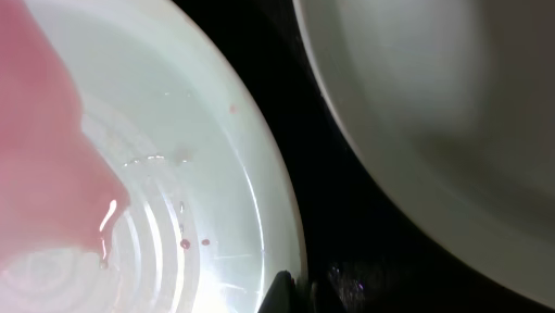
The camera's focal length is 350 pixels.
Would the point at <286, 289> be more than 18 centimetres from the camera in this shot? Answer in JSON.

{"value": false}

How far off is the point at <118, 46> from whoever took this picture (centimeters)? Answer in JSON.

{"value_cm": 9.9}

Check whether the distance from the camera to the point at <76, 216> is below 8 centimetres. Answer in JSON.

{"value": false}

I want to know how far the point at <110, 5> is from the camera. Answer in centimeters. Answer in JSON.

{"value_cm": 9.7}

Checking: how far is the point at <519, 216> from my camera right now (centimeters)? Answer in JSON.

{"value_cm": 8.6}

How far apart are the point at <242, 292> and the point at <286, 289> in real space, point to point (centimeters)? Answer in JSON.

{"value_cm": 2.7}

Quick one: depth of the point at <261, 144> (centimeters)? Answer in JSON.

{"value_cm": 9.3}

Please tell me the depth of the point at <242, 292> as seen from the camera. Answer in centimeters. Answer in JSON.

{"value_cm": 10.1}

